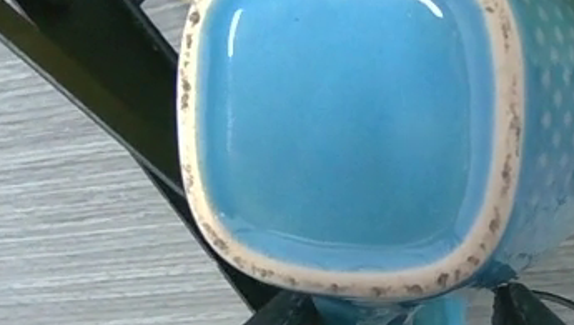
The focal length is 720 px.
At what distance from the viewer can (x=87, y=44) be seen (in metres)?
0.197

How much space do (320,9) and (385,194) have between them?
26 millimetres

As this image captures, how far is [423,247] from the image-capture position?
94 mm

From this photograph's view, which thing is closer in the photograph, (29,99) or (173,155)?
(173,155)

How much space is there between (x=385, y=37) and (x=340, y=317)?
0.056 m

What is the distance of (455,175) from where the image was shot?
9.1 cm

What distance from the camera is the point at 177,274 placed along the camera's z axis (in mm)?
270

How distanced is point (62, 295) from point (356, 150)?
0.225 metres

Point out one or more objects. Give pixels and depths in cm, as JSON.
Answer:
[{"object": "light blue cup", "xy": [360, 105], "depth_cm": 9.5}, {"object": "rack bar", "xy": [44, 57], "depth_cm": 16.8}]

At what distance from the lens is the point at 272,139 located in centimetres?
10.1

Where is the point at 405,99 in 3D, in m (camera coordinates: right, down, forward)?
(0.015, -0.008, 0.093)

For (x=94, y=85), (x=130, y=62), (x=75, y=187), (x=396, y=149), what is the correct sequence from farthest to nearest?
(x=75, y=187) > (x=130, y=62) > (x=94, y=85) > (x=396, y=149)

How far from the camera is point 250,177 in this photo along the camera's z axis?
103mm

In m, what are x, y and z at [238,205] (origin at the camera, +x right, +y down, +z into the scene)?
(-0.006, 0.006, 0.104)

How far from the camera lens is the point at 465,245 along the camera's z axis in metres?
0.092

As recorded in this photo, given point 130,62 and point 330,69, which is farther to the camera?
point 130,62

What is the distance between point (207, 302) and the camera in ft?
0.873

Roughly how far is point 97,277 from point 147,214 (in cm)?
3.4
